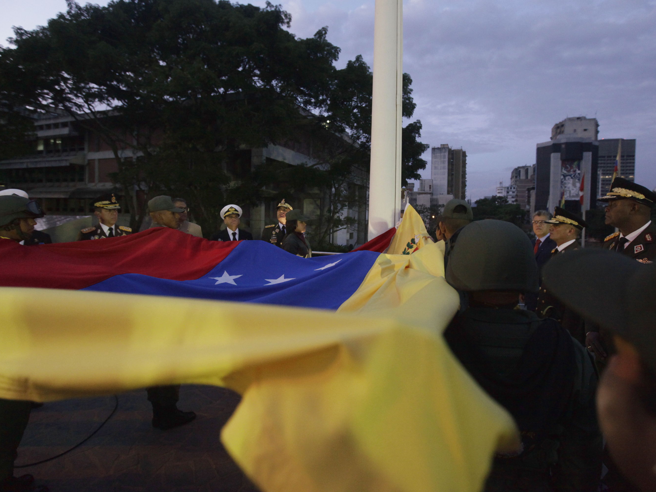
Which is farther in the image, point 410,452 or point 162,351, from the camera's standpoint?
point 162,351

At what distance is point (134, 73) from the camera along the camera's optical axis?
1817 centimetres

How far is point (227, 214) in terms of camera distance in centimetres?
626

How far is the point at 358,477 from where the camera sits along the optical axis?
2.98ft

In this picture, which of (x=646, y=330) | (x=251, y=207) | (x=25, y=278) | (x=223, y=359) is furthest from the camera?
(x=251, y=207)

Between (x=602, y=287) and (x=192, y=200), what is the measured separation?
18092 mm

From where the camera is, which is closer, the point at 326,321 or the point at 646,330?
the point at 646,330

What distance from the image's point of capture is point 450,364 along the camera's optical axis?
93 centimetres

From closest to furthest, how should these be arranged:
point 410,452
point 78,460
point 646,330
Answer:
point 646,330 → point 410,452 → point 78,460

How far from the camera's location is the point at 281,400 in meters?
1.01

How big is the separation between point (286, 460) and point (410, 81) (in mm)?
19484

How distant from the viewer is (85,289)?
9.34ft

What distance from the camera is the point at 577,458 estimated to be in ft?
4.46

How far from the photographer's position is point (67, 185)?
100 ft

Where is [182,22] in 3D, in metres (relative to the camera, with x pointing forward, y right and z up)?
(17.13, -5.72, 8.80)

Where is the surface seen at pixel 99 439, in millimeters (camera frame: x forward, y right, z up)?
(3403, -1767, -1501)

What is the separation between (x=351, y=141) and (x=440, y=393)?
2017cm

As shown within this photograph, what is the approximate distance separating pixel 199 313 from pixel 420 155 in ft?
67.3

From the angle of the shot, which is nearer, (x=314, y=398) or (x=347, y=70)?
(x=314, y=398)

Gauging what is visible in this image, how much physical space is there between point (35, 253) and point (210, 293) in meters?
1.29

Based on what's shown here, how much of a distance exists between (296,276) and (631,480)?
2.75m

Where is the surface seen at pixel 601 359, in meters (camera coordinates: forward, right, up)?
(3.05, 1.98, -0.82)

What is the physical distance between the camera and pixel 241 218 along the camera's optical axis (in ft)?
73.5
